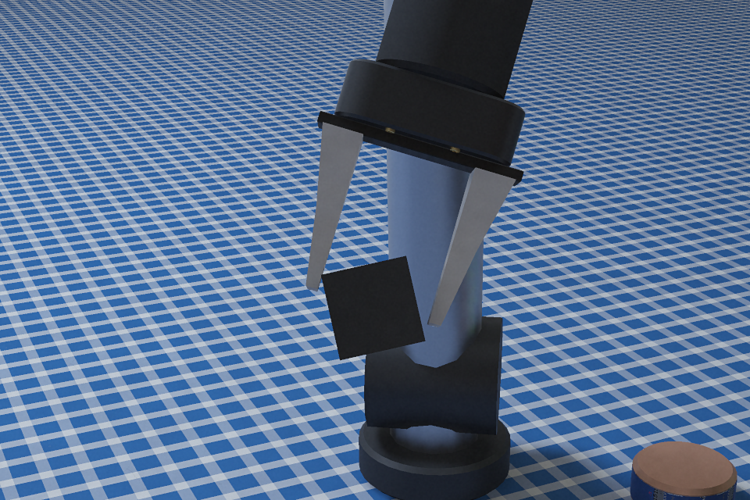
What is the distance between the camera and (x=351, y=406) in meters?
1.211

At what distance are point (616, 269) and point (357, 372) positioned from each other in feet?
1.393

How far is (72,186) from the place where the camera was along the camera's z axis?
6.122ft

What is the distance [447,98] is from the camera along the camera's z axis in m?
0.624

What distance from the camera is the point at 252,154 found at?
2.024m

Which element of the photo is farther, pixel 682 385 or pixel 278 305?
pixel 278 305

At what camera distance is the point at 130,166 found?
1.960 meters

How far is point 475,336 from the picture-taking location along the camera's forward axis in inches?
40.49

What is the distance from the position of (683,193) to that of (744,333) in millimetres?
495

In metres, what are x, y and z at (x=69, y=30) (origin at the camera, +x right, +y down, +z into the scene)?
(-0.736, -0.530, 3.026)

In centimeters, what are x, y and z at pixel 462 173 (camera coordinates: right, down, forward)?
(6.5, -5.7, 94.2)

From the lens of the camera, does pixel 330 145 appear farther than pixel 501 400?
No

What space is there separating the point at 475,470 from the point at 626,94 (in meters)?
1.496

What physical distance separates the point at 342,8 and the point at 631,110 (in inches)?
47.77

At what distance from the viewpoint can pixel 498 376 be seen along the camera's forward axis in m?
1.023

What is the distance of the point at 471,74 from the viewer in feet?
2.019
